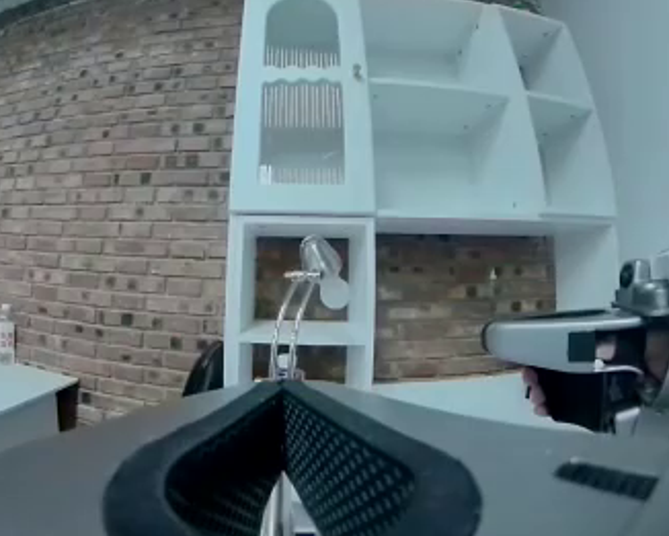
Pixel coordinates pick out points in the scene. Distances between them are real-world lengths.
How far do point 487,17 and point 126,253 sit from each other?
1.315 metres

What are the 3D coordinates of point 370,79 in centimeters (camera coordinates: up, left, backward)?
(42.8, -9.7, -63.9)

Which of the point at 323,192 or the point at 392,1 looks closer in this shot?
the point at 323,192

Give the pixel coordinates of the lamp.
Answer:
(312, 280)

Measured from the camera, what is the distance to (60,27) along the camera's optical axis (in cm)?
78.7

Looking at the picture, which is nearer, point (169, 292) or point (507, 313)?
point (169, 292)

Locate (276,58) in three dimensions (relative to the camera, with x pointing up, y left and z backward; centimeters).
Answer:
(47.8, 11.9, -60.0)

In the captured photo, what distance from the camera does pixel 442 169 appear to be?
905 millimetres

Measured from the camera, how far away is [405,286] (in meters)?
0.957

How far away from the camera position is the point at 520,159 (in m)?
0.701

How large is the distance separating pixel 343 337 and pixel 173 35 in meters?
1.206

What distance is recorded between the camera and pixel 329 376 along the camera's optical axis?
0.922 meters

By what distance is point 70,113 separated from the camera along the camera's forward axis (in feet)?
2.645

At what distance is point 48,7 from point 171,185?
4.332ft

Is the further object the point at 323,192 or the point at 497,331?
the point at 323,192

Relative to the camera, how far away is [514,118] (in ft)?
2.279

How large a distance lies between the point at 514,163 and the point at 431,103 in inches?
10.06

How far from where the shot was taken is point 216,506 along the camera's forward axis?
7.2 centimetres
